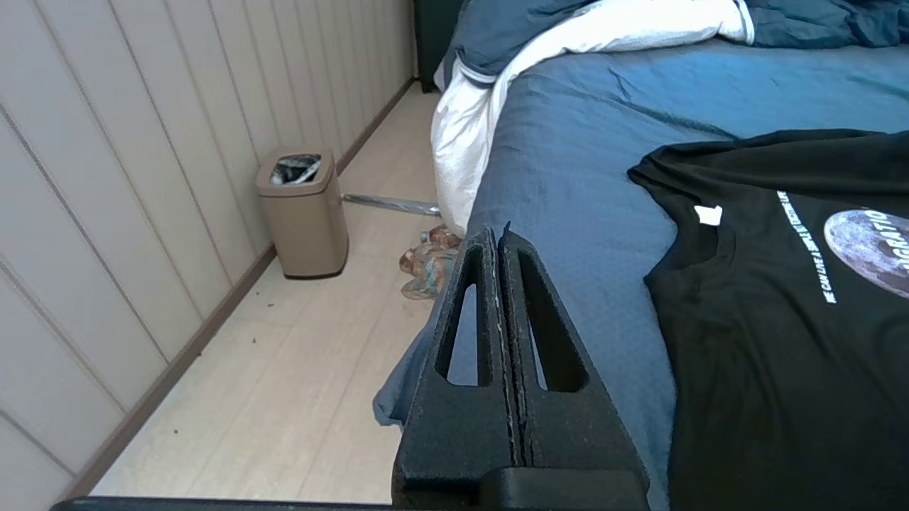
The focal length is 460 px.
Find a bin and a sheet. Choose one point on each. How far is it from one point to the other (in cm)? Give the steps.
Bin: at (304, 213), depth ≈ 127.6 cm
Sheet: at (601, 107), depth ≈ 74.2 cm
Difference across the image ≈ 66.2 cm
Depth difference = 127.6 − 74.2 = 53.4 cm
Total distance = √(difference across the image² + depth difference²) = √(66.2² + 53.4²) = 85.1 cm
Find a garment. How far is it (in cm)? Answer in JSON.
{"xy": [777, 284], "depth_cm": 40.0}
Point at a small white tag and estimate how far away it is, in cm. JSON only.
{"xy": [708, 213], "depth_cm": 47.7}
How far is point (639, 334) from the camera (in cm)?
35.9
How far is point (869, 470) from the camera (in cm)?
32.5
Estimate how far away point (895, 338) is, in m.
0.354
